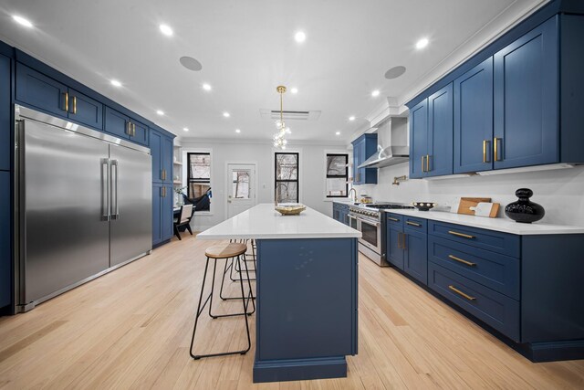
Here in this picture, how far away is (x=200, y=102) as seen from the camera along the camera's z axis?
3.55 m

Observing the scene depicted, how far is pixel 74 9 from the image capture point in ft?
5.62

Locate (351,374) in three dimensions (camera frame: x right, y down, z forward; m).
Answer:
(0.38, 1.13, 1.29)

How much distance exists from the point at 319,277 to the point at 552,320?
166 centimetres

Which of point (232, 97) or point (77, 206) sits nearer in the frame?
point (77, 206)

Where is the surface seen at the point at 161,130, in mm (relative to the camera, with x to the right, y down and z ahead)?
(-2800, -1395, 4418)

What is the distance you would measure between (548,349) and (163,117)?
5.87 m

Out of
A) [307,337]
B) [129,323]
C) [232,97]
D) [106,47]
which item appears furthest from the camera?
[232,97]

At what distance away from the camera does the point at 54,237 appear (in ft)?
7.17

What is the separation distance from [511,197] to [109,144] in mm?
4842

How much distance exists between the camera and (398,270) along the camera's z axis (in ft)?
9.86

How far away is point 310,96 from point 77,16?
2.65 m

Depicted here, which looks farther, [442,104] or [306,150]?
[306,150]

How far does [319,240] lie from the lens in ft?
4.17

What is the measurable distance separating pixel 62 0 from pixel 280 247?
2585 mm

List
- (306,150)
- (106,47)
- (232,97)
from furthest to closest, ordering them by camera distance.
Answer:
(306,150) → (232,97) → (106,47)

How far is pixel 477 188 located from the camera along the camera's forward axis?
2.36 metres

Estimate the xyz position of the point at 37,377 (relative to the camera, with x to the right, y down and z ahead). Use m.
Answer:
(-1.58, 1.13, 1.27)

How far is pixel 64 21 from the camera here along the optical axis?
1.83 meters

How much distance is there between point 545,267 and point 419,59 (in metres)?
2.29

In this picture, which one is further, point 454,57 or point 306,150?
point 306,150

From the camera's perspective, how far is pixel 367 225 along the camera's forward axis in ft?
11.7

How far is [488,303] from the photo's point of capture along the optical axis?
1.62 meters
